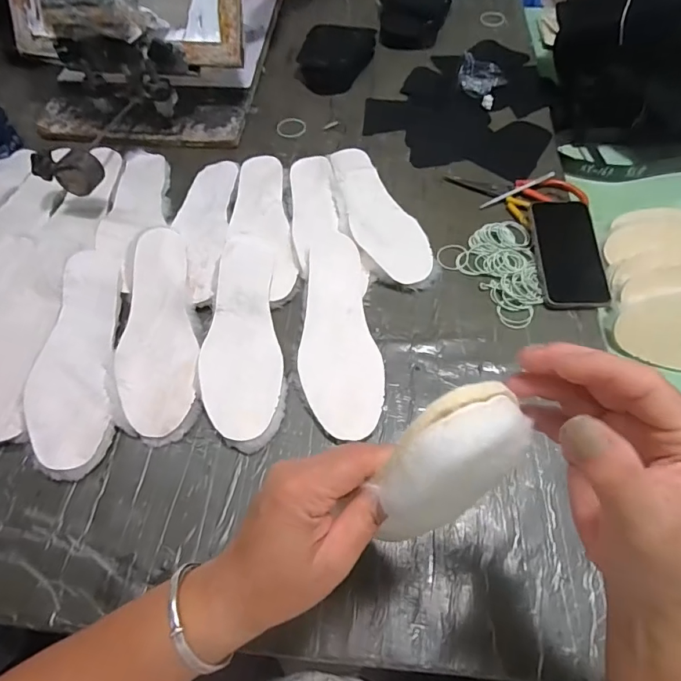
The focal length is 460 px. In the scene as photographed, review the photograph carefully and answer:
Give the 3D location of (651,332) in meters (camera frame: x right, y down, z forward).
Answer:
(0.385, -0.010, 0.568)

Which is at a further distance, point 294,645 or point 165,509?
point 165,509

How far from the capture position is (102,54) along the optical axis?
2.221 feet

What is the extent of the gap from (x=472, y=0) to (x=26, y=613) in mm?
1203

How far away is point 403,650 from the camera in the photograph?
1.257ft

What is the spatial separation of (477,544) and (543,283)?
31.8 cm

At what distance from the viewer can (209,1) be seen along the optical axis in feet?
2.311

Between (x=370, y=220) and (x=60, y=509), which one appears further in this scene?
(x=370, y=220)

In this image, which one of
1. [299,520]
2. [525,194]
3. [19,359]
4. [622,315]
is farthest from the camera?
[525,194]

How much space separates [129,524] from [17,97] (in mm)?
797

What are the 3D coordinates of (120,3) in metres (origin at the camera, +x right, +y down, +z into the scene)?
(-0.294, -0.451, 0.612)

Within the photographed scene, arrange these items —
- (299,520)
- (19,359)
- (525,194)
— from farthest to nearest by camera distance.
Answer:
(525,194) → (19,359) → (299,520)

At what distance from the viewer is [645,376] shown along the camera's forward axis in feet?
0.672

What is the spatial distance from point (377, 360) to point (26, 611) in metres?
0.401

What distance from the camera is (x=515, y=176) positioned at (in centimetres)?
67.8

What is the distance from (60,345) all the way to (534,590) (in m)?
0.550

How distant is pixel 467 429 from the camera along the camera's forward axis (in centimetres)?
19.9

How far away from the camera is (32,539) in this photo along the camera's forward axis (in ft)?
1.427

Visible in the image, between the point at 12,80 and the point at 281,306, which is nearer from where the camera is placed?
the point at 281,306

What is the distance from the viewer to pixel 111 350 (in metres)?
0.525

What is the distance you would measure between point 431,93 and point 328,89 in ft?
0.582

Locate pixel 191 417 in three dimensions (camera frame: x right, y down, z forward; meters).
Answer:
(-0.159, 0.083, 0.491)

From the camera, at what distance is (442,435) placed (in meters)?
0.201
